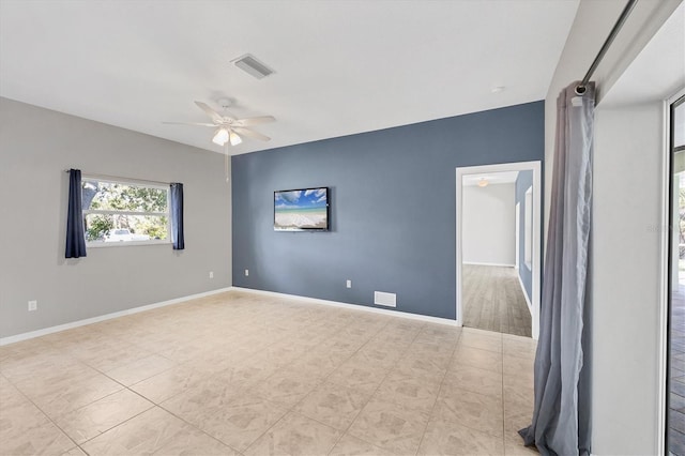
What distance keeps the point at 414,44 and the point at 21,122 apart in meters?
4.48

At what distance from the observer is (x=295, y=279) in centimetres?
518

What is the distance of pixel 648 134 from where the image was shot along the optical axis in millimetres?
1457

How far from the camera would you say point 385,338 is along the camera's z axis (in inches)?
133

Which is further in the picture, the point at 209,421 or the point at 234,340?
the point at 234,340

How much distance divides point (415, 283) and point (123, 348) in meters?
3.58

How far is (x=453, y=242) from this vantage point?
3.82 meters

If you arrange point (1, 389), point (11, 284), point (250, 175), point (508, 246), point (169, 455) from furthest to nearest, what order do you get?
point (508, 246) > point (250, 175) > point (11, 284) > point (1, 389) > point (169, 455)

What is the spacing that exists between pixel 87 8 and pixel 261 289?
4.54 metres

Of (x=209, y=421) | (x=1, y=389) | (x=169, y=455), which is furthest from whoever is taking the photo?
(x=1, y=389)

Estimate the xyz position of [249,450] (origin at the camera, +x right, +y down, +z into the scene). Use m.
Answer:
(-0.55, 1.32, 1.72)

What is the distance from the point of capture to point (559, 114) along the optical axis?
167 centimetres

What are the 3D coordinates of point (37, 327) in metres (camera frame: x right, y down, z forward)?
(-3.69, 1.20, 3.51)

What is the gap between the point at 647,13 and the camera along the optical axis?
43.2 inches

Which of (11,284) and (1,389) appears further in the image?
(11,284)

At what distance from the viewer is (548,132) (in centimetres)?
304

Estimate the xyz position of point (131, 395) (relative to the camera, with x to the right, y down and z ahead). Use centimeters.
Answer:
(-166, 132, 228)

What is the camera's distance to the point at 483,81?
114 inches

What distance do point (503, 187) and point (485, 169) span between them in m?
6.18

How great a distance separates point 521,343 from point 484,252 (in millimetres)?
6459

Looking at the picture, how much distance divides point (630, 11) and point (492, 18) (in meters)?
1.06

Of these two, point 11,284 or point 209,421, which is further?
point 11,284

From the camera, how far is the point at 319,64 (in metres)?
2.59
